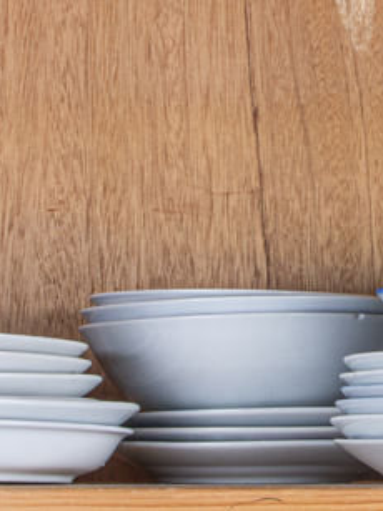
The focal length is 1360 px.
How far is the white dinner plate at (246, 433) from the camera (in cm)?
86.2
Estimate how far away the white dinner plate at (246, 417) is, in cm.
87.1
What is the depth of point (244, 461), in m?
0.859
